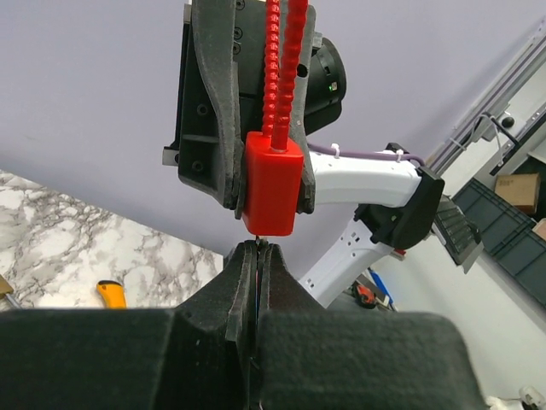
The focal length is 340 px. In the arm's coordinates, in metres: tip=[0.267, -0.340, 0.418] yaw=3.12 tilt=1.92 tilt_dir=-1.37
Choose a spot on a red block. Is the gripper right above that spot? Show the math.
Red block: pixel (274, 179)
Going straight down, the gripper lands at: (260, 251)
Gap right in the image: about -0.017 m, ignoring height (the point only appears right of the landing spot because of the viewpoint)
Gap up in the image: about -0.021 m, ignoring height (the point only appears above the landing spot because of the viewpoint)
Image right, in the arm's axes = (cos(yaw), sin(yaw)) = (cos(3.12), sin(3.12)) = (-1.000, 0.022)
Image up, in the arm's axes = (-sin(yaw), cos(yaw)) = (-0.022, -1.000)
Move = gap right * image right + gap up * image up = -0.017 * (-1.000, 0.022) + (-0.021) * (-0.022, -1.000) = (0.017, 0.021) m
Target = tip + move = (0.267, -0.340) + (0.017, 0.021) = (0.284, -0.319) m
Distance to move = sqrt(0.017^2 + 0.021^2) = 0.027 m
Lined up (within 0.02 m)? 0.027 >= 0.02, so no
